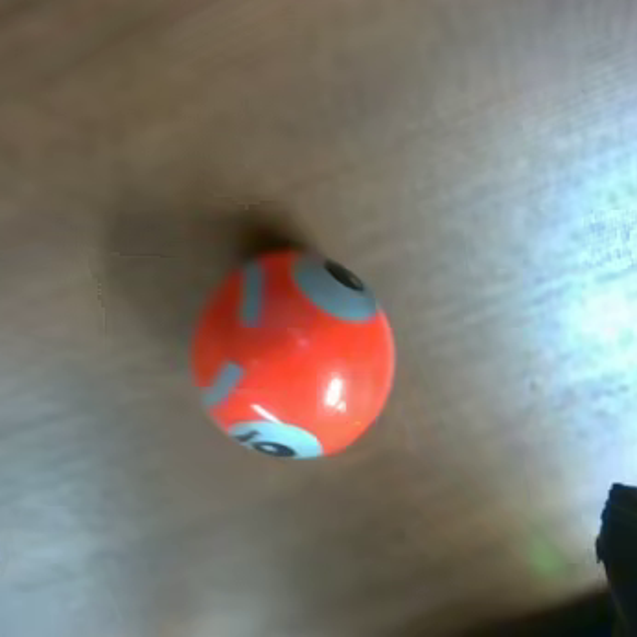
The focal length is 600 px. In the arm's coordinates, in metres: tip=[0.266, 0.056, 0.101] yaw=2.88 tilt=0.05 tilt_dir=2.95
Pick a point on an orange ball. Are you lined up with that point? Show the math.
Orange ball: at (293, 341)
Where the gripper would land: (270, 347)
Offset right in the image ~ 0.006 m
Offset up in the image ~ 0.001 m
Image right, in the arm's axes = (cos(yaw), sin(yaw)) = (cos(2.88), sin(2.88)) = (-0.966, 0.259)
Image up, in the arm's axes = (-sin(yaw), cos(yaw)) = (-0.259, -0.966)
Move = offset right * image right + offset up * image up = 0.006 * (-0.966, 0.259) + 0.001 * (-0.259, -0.966) = (-0.006, 0.001) m
Target = tip + move = (0.266, 0.056) + (-0.006, 0.001) = (0.260, 0.057) m
Distance to move = sqrt((-0.006)**2 + 0.001**2) = 0.006 m
Lined up (within 0.02 m)? 0.006 < 0.02, so yes
